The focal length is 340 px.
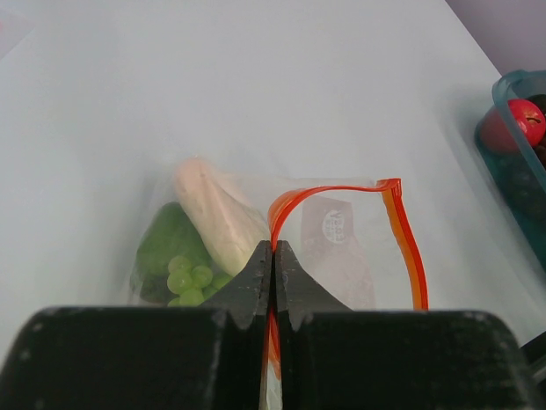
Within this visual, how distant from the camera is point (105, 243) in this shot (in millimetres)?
355

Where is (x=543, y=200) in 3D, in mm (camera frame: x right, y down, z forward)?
(361, -6, 449)

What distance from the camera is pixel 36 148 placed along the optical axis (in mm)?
380

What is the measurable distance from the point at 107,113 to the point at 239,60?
200 millimetres

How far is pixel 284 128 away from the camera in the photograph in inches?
18.37

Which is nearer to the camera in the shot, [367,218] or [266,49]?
[367,218]

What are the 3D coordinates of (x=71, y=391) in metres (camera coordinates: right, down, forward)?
(-0.018, 0.016, 0.030)

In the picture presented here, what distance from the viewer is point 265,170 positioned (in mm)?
433

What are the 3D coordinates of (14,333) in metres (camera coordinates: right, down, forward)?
(-0.231, 0.115, 0.305)

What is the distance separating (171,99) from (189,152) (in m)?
0.083

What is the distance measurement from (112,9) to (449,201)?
55.1 centimetres

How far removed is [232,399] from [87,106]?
453mm

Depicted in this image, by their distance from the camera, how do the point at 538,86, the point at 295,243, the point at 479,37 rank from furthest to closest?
the point at 479,37
the point at 538,86
the point at 295,243

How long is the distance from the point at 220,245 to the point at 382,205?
255 millimetres

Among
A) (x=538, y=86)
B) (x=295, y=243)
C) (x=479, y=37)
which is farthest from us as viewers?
(x=479, y=37)

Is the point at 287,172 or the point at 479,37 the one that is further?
the point at 479,37

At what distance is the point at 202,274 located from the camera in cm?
30.5

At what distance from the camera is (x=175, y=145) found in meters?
0.420

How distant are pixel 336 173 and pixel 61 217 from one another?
32.4 cm

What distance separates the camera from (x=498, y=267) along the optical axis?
17.87 inches

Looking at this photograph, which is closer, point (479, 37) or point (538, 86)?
point (538, 86)

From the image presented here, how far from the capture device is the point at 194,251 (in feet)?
1.052

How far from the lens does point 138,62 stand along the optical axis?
460mm
